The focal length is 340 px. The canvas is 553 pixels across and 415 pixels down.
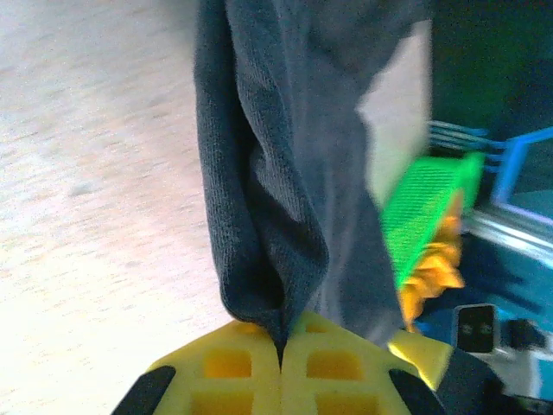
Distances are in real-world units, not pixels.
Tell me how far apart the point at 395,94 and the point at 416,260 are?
0.826ft

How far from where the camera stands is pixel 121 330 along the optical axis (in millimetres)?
260

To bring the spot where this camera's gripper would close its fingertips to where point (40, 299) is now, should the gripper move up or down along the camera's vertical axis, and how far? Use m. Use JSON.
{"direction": "down", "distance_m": 0.022}

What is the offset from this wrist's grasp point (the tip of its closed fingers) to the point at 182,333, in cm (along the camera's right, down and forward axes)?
(-9.0, 8.5, 22.5)

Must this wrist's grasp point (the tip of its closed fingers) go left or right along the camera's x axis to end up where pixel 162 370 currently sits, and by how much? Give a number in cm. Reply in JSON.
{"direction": "left", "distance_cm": 2.2}

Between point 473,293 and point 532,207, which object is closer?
point 532,207

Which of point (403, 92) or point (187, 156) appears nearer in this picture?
point (187, 156)

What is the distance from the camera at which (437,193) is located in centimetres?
56.3

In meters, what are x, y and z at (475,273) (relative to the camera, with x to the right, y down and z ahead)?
(0.440, 0.147, 0.736)

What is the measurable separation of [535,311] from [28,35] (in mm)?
860

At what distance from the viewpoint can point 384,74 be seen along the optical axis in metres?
0.418

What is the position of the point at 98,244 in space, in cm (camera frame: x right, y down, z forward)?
(-11.5, 2.4, 21.7)

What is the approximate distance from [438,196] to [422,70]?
0.203 meters

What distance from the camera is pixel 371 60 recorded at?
1.105 feet

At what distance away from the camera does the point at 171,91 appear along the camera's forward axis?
0.703 feet

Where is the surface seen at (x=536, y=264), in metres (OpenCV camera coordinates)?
(0.548, 0.122, 0.701)

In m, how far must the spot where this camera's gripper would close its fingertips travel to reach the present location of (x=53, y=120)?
0.161

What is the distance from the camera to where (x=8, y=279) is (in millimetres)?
184

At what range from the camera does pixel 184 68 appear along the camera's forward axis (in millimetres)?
215

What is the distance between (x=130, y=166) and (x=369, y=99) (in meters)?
0.309

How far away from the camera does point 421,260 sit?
525 mm

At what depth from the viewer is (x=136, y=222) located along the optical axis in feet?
0.763

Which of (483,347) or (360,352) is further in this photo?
(483,347)

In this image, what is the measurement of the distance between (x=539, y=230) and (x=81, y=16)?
0.836 m

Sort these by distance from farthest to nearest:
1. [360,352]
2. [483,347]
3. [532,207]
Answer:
[532,207] > [483,347] > [360,352]

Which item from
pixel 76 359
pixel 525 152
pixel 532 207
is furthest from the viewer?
pixel 532 207

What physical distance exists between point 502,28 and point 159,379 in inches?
20.33
